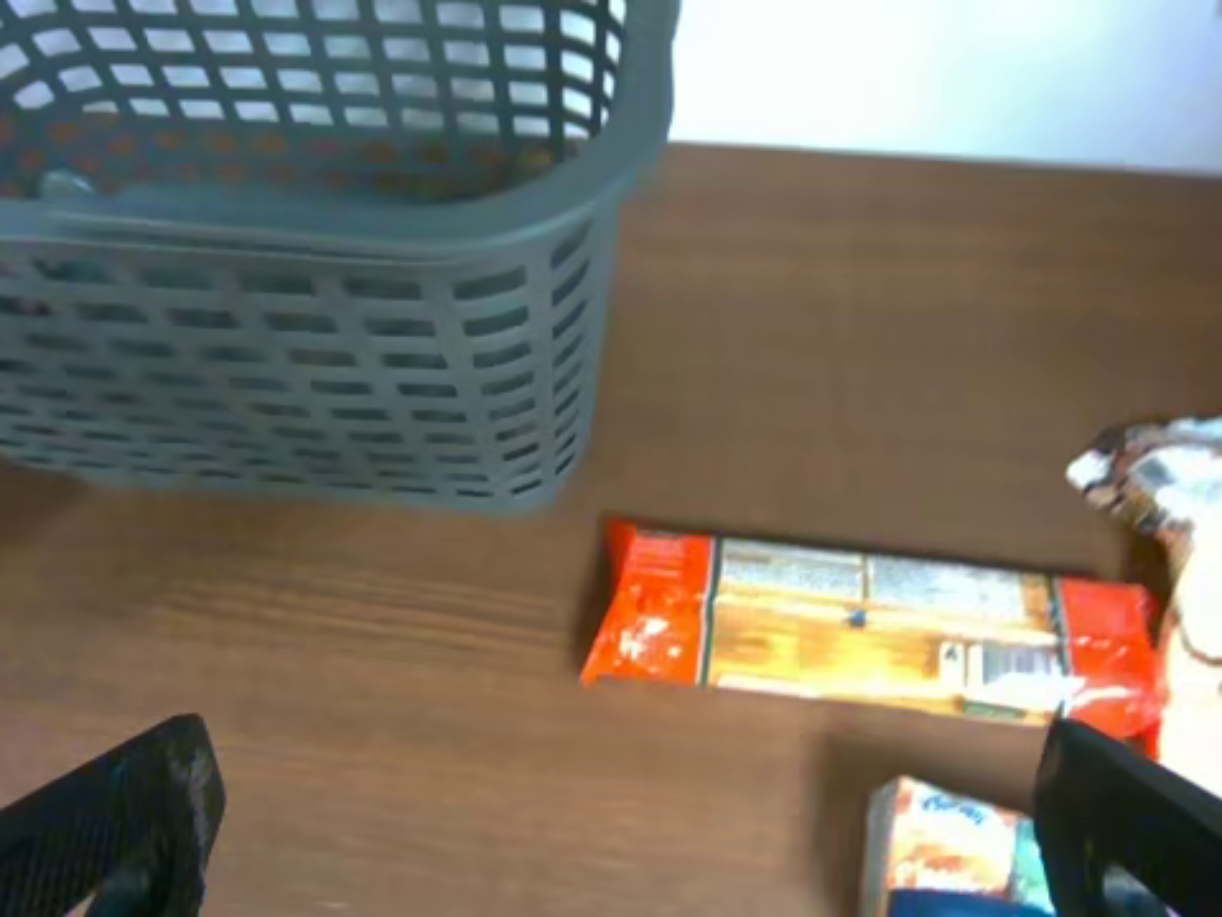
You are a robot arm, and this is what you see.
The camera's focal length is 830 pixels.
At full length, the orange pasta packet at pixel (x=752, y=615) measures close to 11.0 inches.
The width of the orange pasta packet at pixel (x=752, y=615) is 3.0 inches.
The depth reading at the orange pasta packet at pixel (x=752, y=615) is 17.0 inches.
